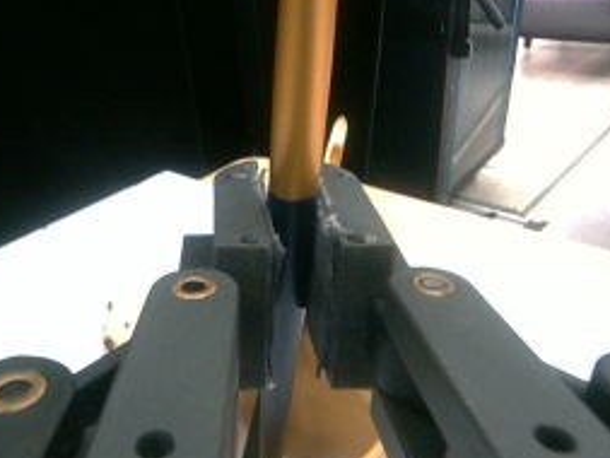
**Need the farther of point (266, 39) and point (546, 198) from the camera.
A) point (546, 198)
B) point (266, 39)**
A) point (546, 198)

**Please report the distance between the lens and point (442, 242).
A) 369 millimeters
B) 181 millimeters
C) 89 millimeters**
A) 369 millimeters

**How much farther into the scene does point (541, 92) lie than point (297, 97)?
A) 2720 millimeters
B) 1636 millimeters**
A) 2720 millimeters

**Tell me how far it is between the upright pen at (305, 80) and point (124, 210).
A) 597 millimeters
B) 1045 millimeters
C) 341 millimeters
D) 1830 millimeters**
C) 341 millimeters

